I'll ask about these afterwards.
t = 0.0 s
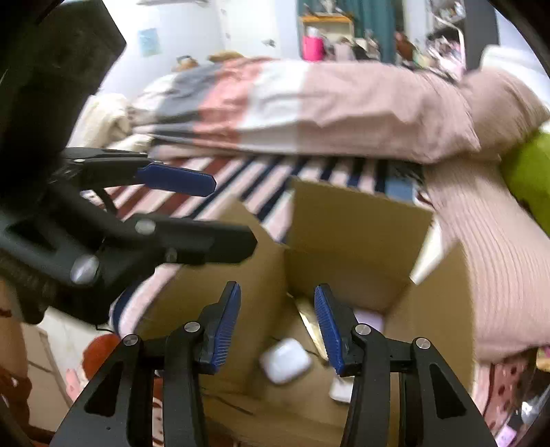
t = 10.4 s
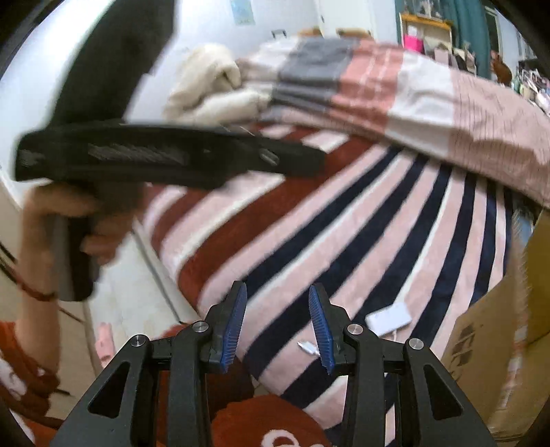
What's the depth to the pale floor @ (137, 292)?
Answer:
The camera sees the pale floor @ (137, 292) at a depth of 89.5 cm.
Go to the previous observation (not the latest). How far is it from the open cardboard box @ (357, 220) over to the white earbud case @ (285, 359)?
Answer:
The open cardboard box @ (357, 220) and the white earbud case @ (285, 359) sit about 16.2 cm from each other.
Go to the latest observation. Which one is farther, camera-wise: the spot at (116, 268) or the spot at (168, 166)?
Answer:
Between the spot at (168, 166) and the spot at (116, 268), the one that lies farther from the camera is the spot at (116, 268).
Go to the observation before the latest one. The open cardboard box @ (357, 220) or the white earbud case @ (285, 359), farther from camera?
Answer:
Of the open cardboard box @ (357, 220) and the white earbud case @ (285, 359), the camera is farther from the white earbud case.
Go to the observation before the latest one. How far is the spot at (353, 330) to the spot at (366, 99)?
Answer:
The straight-line distance between the spot at (353, 330) and the spot at (366, 99) is 48.3 cm.
